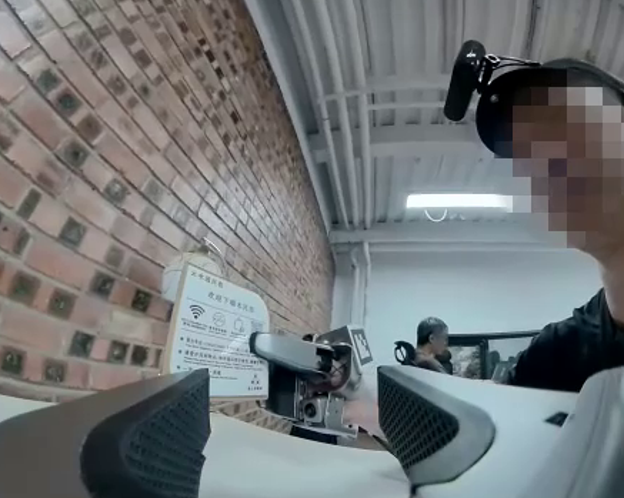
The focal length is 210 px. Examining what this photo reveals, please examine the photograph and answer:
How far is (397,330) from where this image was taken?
2.90 m

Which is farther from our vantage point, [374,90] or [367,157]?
[367,157]

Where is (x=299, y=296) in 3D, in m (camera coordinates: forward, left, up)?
(1.576, 0.095, -0.351)

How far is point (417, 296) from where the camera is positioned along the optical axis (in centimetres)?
307.9

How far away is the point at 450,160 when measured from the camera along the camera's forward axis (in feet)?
7.30

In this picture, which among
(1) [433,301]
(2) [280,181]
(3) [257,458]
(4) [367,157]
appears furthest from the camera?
(1) [433,301]

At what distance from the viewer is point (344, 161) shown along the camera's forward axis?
6.420 feet

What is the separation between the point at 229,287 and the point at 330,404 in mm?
182

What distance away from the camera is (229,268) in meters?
0.73

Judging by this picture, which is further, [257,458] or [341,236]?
[341,236]

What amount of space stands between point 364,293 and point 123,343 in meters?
3.04

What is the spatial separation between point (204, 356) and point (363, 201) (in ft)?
8.32

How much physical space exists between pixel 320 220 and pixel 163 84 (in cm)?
203.3

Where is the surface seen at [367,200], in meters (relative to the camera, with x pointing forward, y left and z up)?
(2.367, -0.622, 0.544)

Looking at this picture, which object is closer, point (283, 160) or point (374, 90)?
point (283, 160)

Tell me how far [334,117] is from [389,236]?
6.158ft

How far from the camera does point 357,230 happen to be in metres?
3.03

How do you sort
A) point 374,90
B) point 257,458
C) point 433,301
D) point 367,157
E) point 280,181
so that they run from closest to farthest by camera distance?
point 257,458, point 280,181, point 374,90, point 367,157, point 433,301

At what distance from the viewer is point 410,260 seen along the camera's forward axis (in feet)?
10.97

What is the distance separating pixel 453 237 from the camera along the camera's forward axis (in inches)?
114.10

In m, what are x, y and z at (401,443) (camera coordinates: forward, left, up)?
(0.079, -0.046, -0.093)

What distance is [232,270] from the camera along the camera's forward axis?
0.76 metres

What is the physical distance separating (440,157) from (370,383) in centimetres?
270.9
